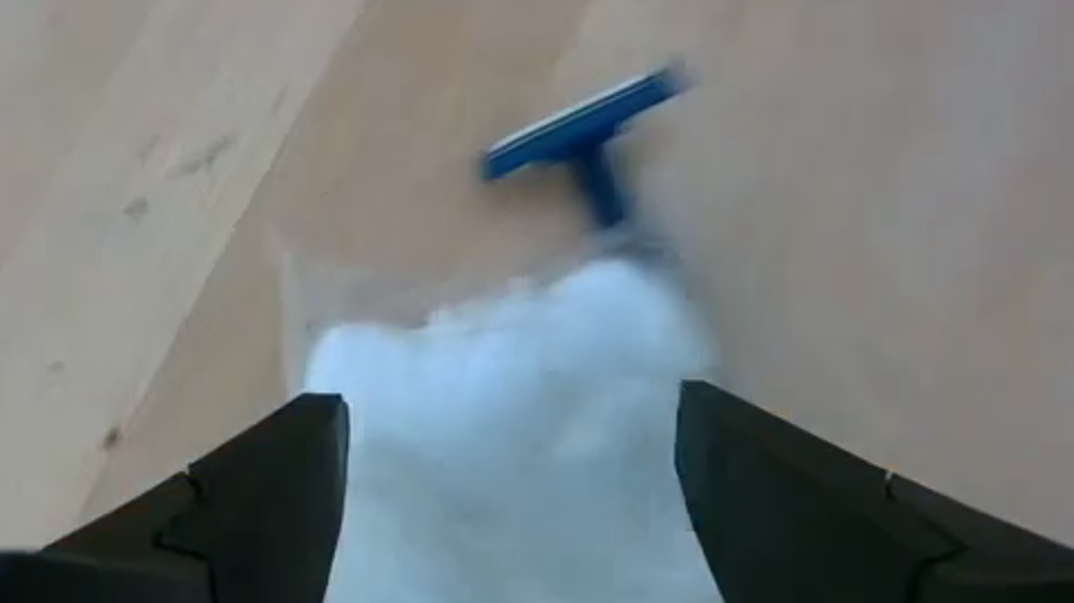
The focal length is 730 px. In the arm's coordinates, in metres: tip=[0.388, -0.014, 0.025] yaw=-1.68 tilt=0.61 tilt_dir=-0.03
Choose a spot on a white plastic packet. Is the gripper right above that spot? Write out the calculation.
White plastic packet: pixel (528, 427)
Spot straight below the gripper: (505, 413)
Gap right in the image: about 0.003 m
Gap up in the image: about -0.003 m
Image right, in the arm's axes = (cos(yaw), sin(yaw)) = (cos(-1.68), sin(-1.68)) = (-0.109, -0.994)
Image up, in the arm's axes = (-sin(yaw), cos(yaw)) = (0.994, -0.109)
Move = gap right * image right + gap up * image up = 0.003 * (-0.109, -0.994) + (-0.003) * (0.994, -0.109) = (-0.003, -0.003) m
New position = tip + move = (0.388, -0.014) + (-0.003, -0.003) = (0.385, -0.017) m
Distance to move = sqrt((-0.003)^2 + (-0.003)^2) = 0.004 m
Lined up (within 0.02 m)? 0.004 < 0.02, so yes
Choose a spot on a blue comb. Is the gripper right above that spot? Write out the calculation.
Blue comb: pixel (581, 126)
Spot straight below the gripper: (505, 413)
Gap right in the image: about 0.016 m
Gap up in the image: about 0.055 m
Image right, in the arm's axes = (cos(yaw), sin(yaw)) = (cos(-1.68), sin(-1.68)) = (-0.109, -0.994)
Image up, in the arm's axes = (-sin(yaw), cos(yaw)) = (0.994, -0.109)
Move = gap right * image right + gap up * image up = 0.016 * (-0.109, -0.994) + 0.055 * (0.994, -0.109) = (0.053, -0.022) m
New position = tip + move = (0.388, -0.014) + (0.053, -0.022) = (0.441, -0.036) m
Distance to move = sqrt(0.053^2 + (-0.022)^2) = 0.057 m
Lined up (within 0.02 m)? 0.057 >= 0.02, so no
